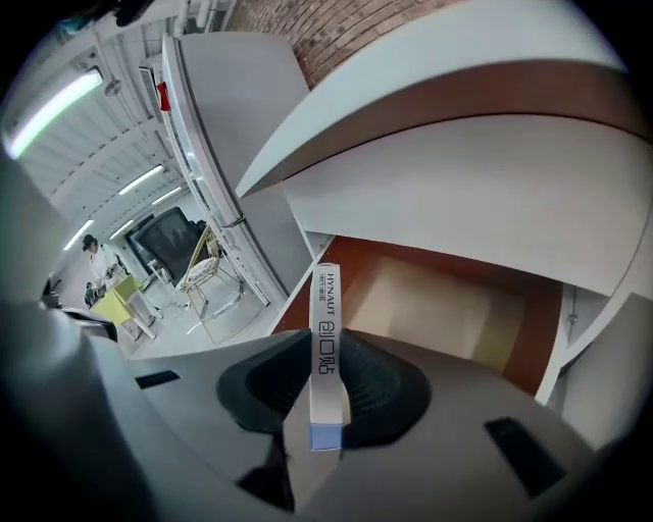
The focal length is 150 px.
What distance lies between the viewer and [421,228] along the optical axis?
91 mm

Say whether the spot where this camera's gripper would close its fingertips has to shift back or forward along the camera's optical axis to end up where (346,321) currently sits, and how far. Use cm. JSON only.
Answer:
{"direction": "forward", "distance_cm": 16.0}

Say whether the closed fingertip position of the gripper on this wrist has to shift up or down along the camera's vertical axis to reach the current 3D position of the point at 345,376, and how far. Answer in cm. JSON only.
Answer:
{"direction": "down", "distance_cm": 2.9}

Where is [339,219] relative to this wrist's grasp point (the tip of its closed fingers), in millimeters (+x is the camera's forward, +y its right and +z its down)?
(47, 19, -92)

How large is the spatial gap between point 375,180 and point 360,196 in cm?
2.0

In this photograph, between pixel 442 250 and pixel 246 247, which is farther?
pixel 246 247

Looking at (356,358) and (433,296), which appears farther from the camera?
(433,296)

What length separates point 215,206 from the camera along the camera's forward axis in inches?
17.64

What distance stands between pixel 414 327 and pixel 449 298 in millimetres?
66

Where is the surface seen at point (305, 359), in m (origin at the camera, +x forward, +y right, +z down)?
(0.092, -0.014, 0.068)

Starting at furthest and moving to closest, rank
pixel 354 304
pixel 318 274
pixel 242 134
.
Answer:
pixel 242 134 → pixel 354 304 → pixel 318 274

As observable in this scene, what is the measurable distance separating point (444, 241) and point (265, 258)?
56.2 centimetres

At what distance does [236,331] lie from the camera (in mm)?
1082

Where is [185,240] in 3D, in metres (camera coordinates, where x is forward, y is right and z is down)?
(1.029, -1.199, -0.151)

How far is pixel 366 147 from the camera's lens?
85 millimetres

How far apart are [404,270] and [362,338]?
0.651 ft

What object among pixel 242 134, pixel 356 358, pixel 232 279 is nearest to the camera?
pixel 356 358

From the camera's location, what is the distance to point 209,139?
0.336 metres

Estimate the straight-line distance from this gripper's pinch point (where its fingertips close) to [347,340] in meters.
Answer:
0.024

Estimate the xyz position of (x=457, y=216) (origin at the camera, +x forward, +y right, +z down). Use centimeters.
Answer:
(6.8, 7.2, -2.3)

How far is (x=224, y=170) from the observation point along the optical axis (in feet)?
1.304

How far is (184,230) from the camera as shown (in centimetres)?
99.8

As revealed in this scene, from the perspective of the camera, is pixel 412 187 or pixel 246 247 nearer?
pixel 412 187

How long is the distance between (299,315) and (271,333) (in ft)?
0.174

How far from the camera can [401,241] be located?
110 mm

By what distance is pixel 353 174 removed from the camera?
10.7cm

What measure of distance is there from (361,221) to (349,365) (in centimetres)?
11.1
